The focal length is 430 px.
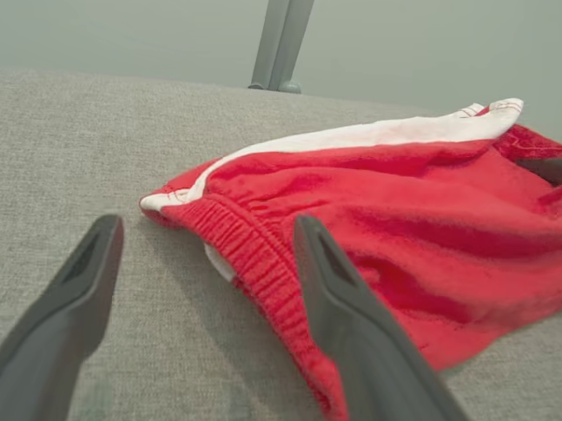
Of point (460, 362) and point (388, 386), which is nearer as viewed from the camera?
point (388, 386)

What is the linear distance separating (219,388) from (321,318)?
66mm

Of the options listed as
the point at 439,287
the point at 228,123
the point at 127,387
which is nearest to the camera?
the point at 127,387

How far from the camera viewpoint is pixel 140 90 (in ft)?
0.937

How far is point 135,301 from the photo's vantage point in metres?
0.153

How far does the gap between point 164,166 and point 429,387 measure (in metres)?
0.175

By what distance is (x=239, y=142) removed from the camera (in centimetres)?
25.6

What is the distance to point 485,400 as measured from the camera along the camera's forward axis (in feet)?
0.552

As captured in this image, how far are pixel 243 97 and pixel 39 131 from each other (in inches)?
5.75

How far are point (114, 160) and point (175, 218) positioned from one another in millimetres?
64

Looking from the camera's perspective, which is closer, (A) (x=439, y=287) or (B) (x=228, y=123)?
(A) (x=439, y=287)

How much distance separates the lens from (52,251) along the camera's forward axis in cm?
15.7

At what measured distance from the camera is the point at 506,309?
7.61 inches

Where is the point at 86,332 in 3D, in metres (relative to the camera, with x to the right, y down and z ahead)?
(-0.038, 0.024, 0.077)

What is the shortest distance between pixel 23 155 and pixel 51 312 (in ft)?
0.518

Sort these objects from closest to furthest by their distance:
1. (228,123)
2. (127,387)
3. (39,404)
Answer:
(39,404)
(127,387)
(228,123)

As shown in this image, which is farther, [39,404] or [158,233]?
[158,233]

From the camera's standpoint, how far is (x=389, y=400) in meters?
0.072

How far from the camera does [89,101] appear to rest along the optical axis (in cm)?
25.5

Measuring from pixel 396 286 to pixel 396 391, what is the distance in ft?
0.371

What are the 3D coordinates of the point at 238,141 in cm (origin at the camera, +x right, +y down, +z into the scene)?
(-2.6, -4.2, 25.7)

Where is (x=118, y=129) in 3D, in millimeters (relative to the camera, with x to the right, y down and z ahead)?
(-94, -47, 235)

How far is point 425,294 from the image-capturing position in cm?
18.2
